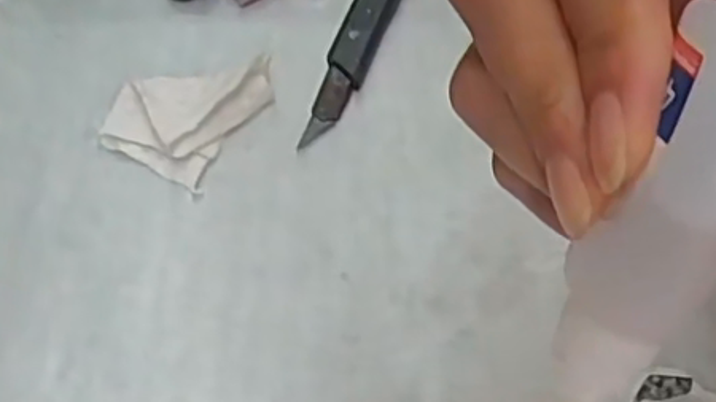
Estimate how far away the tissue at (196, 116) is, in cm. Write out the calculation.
Edge pixels: (265, 56), (164, 178)
Physical size ≈ 5.4 cm
Apparent size = √((265 - 164)² + (178 - 56)²) = 158 px
Focal length ≈ 900 px
Distance = focal length · physical size / apparent size = 900 · 5.4 / 158 = 30.8 cm
